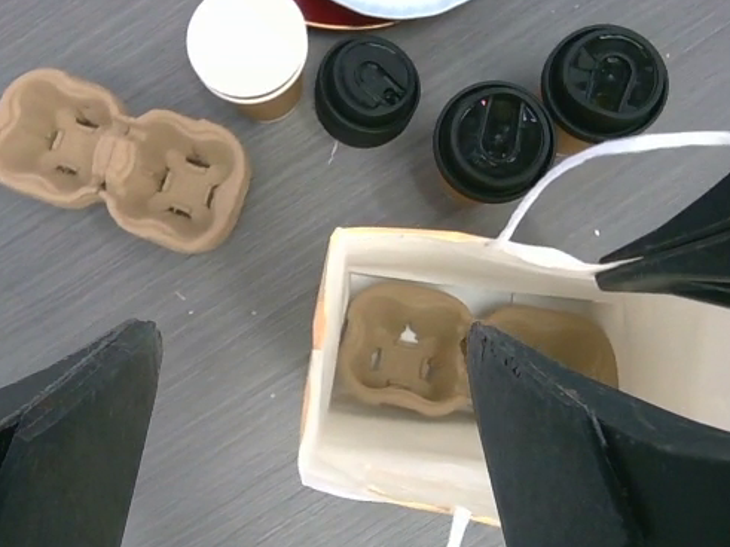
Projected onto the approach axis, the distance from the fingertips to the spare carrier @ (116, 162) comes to 27.3 centimetres.
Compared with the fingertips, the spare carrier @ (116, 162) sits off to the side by 16.0 centimetres left.
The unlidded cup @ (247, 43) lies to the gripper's left.
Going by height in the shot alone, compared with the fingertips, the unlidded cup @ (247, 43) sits higher.
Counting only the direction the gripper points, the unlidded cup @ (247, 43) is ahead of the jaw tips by 31.1 centimetres.
